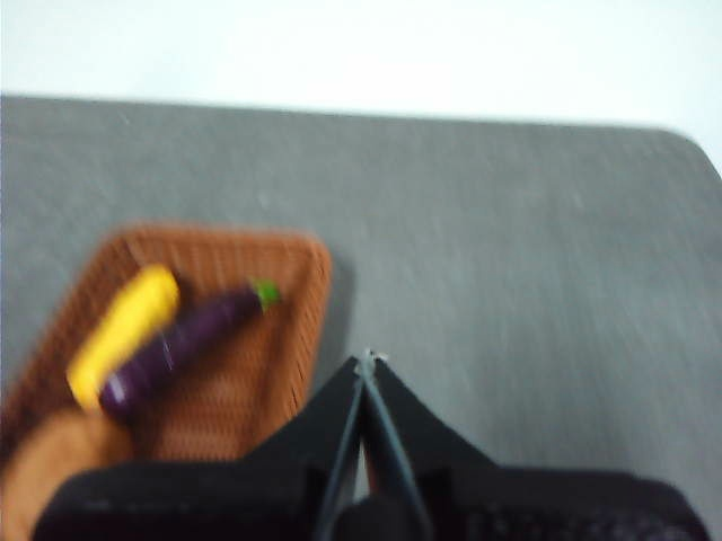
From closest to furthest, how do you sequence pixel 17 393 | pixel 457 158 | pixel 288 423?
pixel 288 423
pixel 17 393
pixel 457 158

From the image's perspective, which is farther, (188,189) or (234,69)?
(234,69)

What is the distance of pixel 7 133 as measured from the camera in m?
0.596

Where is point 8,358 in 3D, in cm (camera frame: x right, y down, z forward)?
(-28.6, 7.1, 40.3)

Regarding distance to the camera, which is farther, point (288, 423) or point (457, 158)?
point (457, 158)

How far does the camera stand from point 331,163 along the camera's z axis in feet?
1.936

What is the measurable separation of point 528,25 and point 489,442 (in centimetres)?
44.6

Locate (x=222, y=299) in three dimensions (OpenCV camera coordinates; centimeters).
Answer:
(-11.1, 2.3, 38.4)

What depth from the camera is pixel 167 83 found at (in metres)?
0.634

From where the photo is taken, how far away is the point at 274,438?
86 mm

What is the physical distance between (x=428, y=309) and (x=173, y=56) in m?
0.433

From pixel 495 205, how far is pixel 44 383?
1.444 feet

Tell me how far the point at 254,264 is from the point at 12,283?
0.721ft

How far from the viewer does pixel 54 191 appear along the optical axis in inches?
21.03

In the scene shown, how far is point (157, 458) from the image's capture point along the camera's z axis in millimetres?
346

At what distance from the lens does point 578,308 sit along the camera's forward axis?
0.469m

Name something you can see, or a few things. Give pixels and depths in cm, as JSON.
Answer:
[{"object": "eggplant", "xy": [185, 339], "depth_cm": 34.7}, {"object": "potato", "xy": [52, 472], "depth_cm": 28.6}]

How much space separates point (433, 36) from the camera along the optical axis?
1.886ft
